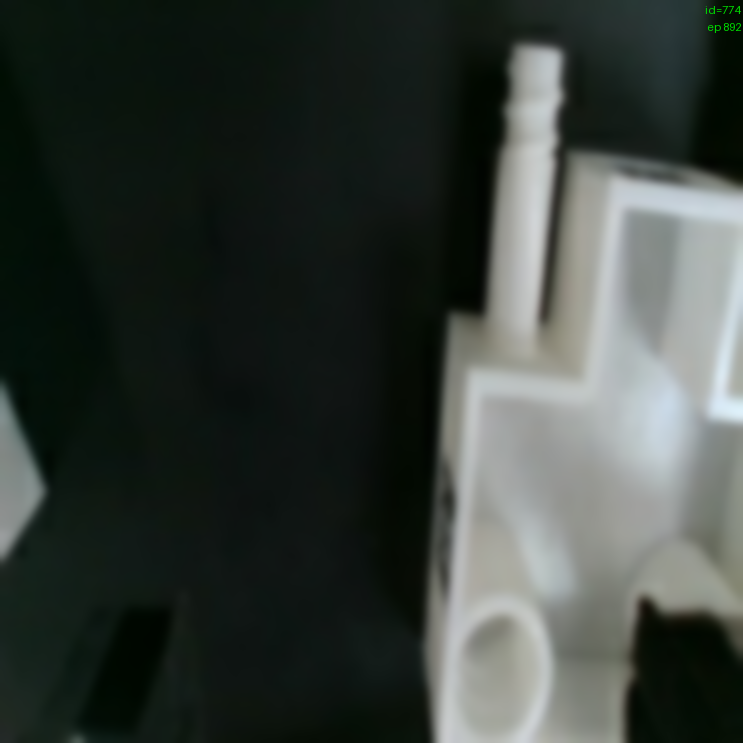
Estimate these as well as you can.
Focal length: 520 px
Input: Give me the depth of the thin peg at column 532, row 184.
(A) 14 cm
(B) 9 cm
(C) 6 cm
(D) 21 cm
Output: A
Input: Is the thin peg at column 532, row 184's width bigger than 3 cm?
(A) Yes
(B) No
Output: B
